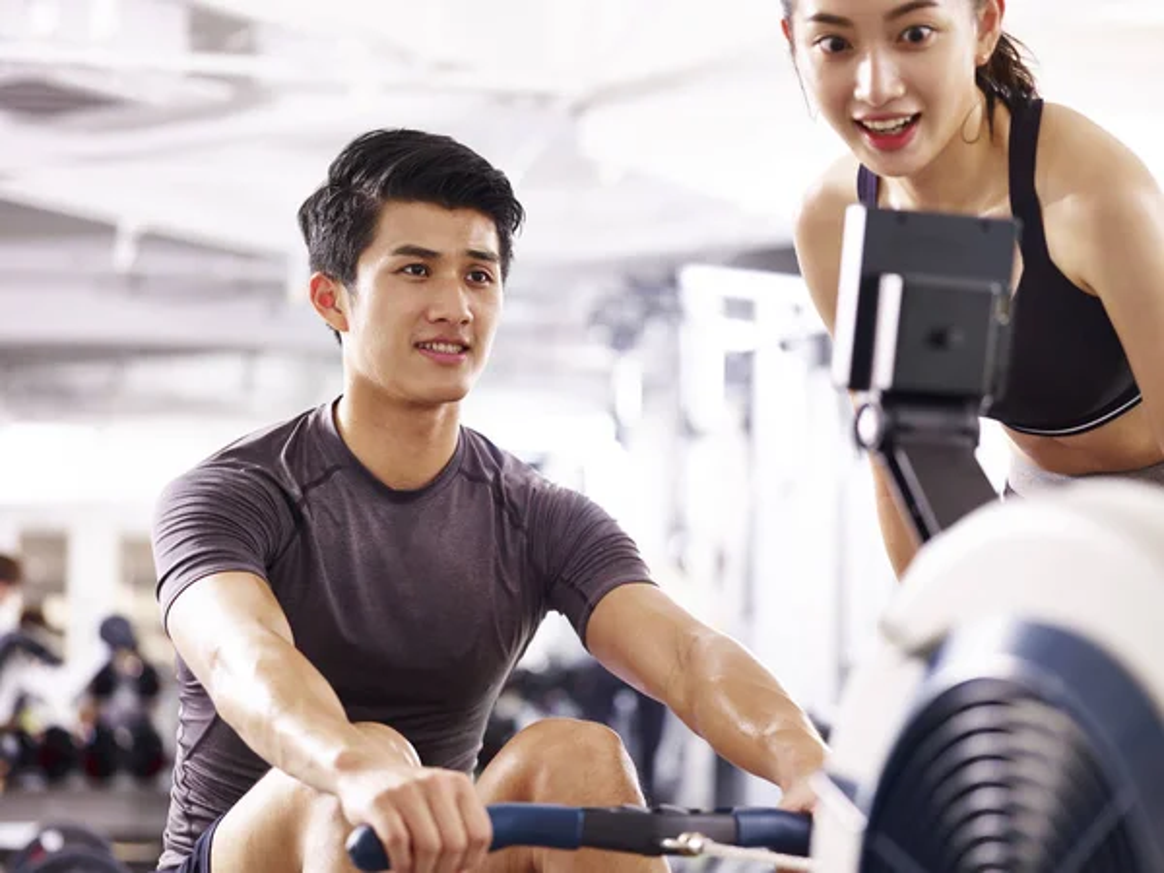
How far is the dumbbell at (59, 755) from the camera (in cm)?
720.7
